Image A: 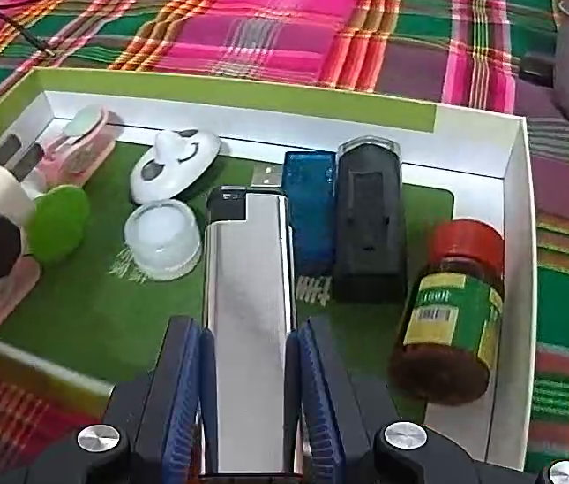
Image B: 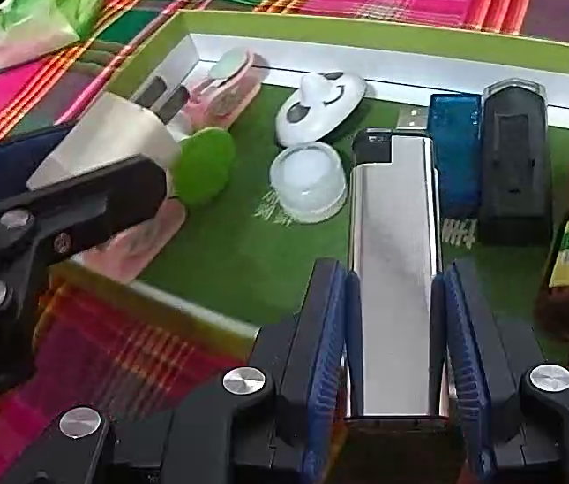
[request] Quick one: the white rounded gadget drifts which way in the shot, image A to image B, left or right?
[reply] Right.
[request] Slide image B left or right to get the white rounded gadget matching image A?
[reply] Left.
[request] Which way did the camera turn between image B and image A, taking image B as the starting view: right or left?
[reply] Right.
